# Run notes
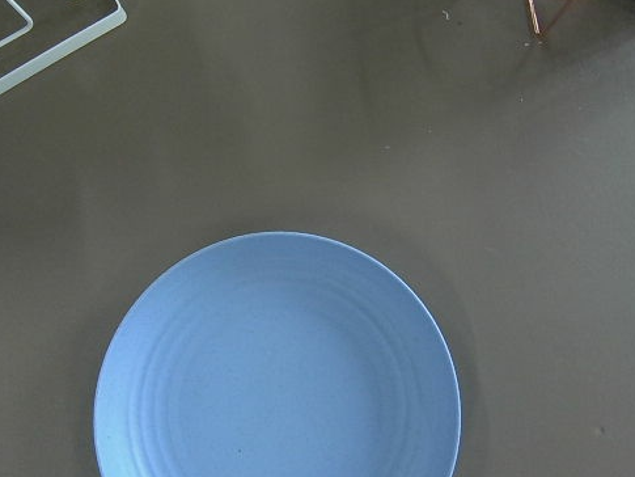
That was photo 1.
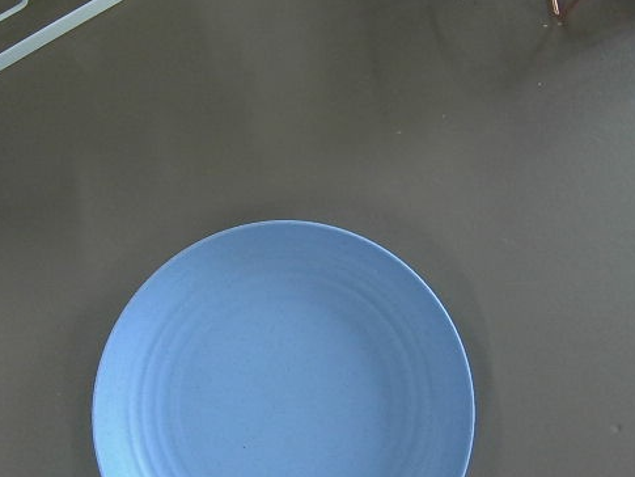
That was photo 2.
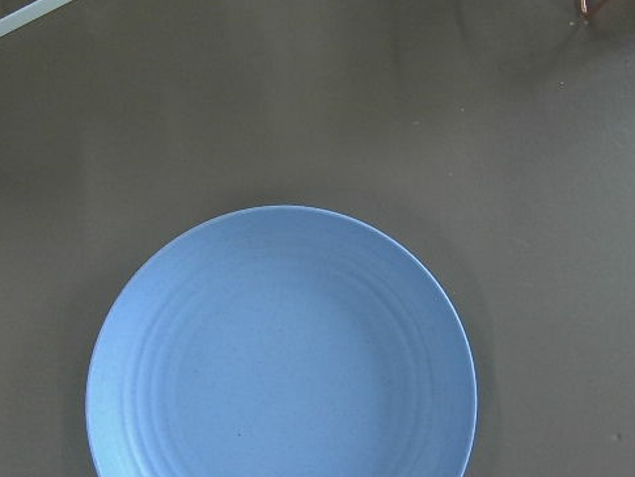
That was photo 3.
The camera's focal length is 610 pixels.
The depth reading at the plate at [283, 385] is 37.3 cm.
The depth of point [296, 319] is 37.7 cm.
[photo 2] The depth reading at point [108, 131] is 40.2 cm.
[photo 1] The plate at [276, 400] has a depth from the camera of 39.6 cm.
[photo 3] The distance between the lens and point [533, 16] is 40.3 cm.
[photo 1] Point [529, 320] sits 40.6 cm from the camera.
